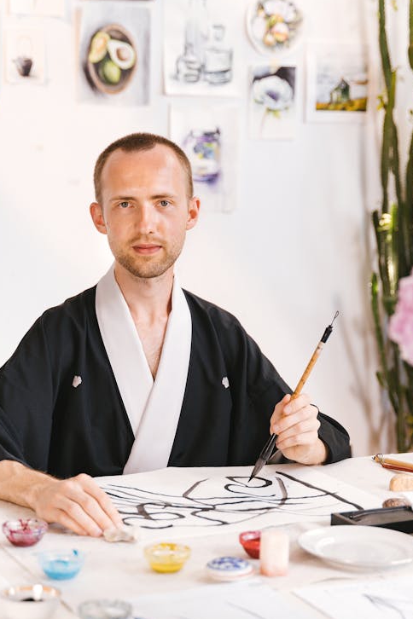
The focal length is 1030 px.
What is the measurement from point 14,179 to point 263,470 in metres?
1.50

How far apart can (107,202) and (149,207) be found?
0.12 metres

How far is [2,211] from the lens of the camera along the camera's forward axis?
10.3 ft

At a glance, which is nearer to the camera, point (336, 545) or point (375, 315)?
point (336, 545)

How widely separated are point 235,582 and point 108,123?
2.11 meters

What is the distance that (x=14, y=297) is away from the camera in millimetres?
3183

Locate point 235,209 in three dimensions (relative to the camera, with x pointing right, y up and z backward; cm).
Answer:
(9, 33, -339)

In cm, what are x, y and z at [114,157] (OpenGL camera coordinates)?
(-21, 35, -234)

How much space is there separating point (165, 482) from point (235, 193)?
1623 mm

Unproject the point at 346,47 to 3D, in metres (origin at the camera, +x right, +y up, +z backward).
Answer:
(0.47, 0.88, -3.46)

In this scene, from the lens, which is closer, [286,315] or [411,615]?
[411,615]

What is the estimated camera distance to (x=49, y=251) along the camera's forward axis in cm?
320

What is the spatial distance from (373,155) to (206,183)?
1.99ft

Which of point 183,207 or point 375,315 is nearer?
point 183,207

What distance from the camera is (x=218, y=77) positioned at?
3.33 meters

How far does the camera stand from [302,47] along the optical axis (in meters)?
3.41

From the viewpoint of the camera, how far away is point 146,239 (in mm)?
2251

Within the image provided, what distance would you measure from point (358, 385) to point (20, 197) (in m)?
1.33

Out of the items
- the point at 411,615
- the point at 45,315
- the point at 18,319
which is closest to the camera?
the point at 411,615

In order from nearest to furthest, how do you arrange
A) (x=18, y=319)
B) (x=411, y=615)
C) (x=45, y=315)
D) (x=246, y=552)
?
(x=411, y=615) → (x=246, y=552) → (x=45, y=315) → (x=18, y=319)

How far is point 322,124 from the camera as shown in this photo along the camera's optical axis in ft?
11.3

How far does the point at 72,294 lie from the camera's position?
322 centimetres

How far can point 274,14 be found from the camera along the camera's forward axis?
3365 mm
